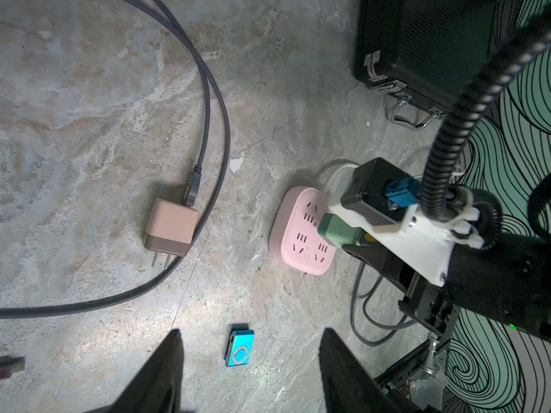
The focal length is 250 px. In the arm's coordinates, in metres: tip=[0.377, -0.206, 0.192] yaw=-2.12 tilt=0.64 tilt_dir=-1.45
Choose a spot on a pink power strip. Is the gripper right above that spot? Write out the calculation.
Pink power strip: pixel (298, 246)
Spot straight below the gripper: (166, 242)
Gap right in the picture ≈ 0.157 m
Gap up in the picture ≈ -0.025 m
Picture right, in the arm's axes = (cos(yaw), sin(yaw)) = (cos(-2.12), sin(-2.12)) = (-0.522, -0.853)
Picture up, in the arm's axes = (-sin(yaw), cos(yaw)) = (0.853, -0.522)
Move = gap right × picture right + gap up × picture up = 0.157 × (-0.522, -0.853) + (-0.025) × (0.853, -0.522) = (-0.103, -0.121) m
New position = tip + move = (0.377, -0.206) + (-0.103, -0.121) = (0.274, -0.327) m
Length of the move = √((-0.103)² + (-0.121)²) = 0.159 m
Lined up (within 0.02 m)? 0.159 ≥ 0.02, so no
